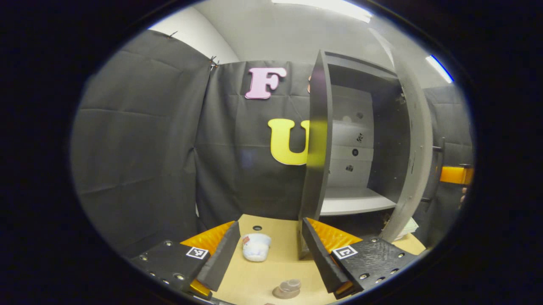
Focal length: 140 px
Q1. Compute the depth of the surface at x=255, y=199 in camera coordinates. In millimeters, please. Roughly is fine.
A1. 879 mm.

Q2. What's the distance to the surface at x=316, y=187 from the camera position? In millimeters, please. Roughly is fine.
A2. 435 mm.

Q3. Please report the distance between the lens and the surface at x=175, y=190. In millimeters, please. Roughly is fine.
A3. 652 mm.

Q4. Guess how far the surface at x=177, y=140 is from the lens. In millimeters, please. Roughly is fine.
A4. 676 mm.

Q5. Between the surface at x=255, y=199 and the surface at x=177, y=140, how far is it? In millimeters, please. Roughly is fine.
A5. 677 mm.

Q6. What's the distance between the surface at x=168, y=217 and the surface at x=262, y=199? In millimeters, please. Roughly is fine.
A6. 653 mm.

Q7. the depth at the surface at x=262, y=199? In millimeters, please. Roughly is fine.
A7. 873 mm.

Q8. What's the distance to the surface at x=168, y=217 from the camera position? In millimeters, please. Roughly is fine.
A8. 555 mm.

